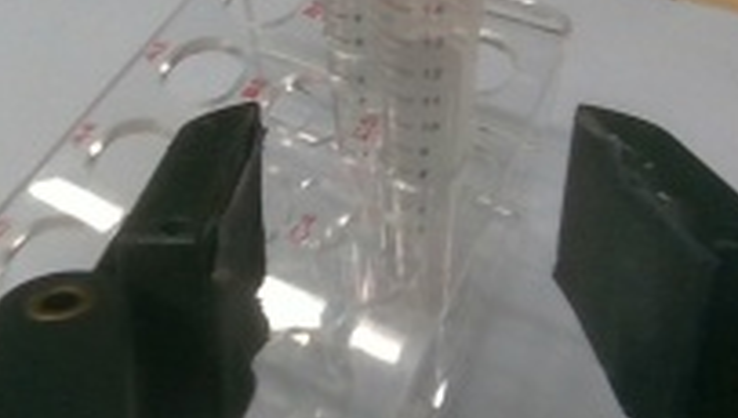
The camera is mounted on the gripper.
distance from the surface at [23, 223] to the surface at [674, 59] is roughly 20.0 centimetres
distance from the surface at [161, 259] to the surface at [139, 59] is roughly 9.5 centimetres
distance from the surface at [278, 248] to the surface at [16, 223] is roughly 4.7 centimetres
The distance from the camera to the surface at [161, 259] is 7.4 centimetres.
From the lens, the surface at [139, 59] is about 15.7 centimetres away.
